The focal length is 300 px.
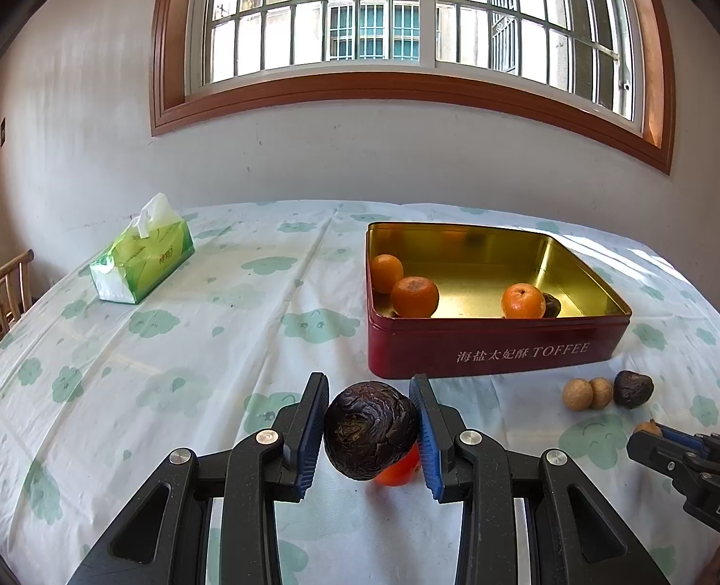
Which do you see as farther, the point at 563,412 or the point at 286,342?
the point at 286,342

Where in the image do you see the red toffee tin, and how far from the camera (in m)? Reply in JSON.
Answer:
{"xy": [494, 359], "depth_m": 0.188}

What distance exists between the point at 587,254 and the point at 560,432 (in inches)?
15.57

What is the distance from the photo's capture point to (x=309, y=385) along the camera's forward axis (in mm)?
108

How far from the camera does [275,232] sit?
0.434 metres

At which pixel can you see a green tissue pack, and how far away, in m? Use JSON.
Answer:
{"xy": [143, 260], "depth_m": 0.277}

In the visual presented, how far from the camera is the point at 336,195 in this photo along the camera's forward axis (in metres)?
0.685

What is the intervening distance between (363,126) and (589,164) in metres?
0.578

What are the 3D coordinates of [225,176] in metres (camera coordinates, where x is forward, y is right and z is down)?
(0.684, -0.357, -0.312)

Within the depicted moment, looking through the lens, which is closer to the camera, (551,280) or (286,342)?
(286,342)

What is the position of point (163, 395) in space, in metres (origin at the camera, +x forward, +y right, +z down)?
(0.175, -0.149, 0.075)

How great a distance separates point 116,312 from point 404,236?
35.6 centimetres

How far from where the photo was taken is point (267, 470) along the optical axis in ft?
0.222

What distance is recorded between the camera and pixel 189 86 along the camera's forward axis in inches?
24.68

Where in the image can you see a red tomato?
[398,470]

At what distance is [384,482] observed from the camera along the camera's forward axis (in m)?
0.124

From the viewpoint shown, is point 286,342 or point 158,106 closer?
point 286,342

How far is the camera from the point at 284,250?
0.378 metres

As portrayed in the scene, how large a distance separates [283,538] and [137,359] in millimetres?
200

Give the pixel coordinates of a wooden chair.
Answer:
(7,291)

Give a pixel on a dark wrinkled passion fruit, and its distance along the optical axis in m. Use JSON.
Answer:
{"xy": [370, 430], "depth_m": 0.092}

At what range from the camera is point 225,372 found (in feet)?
0.656
